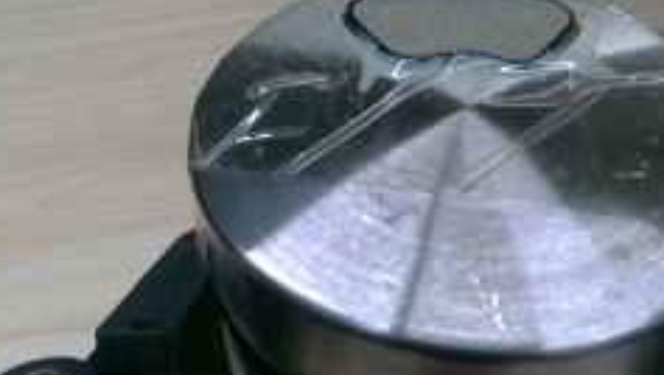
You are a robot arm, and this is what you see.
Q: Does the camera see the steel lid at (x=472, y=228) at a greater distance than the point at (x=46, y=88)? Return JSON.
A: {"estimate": false}
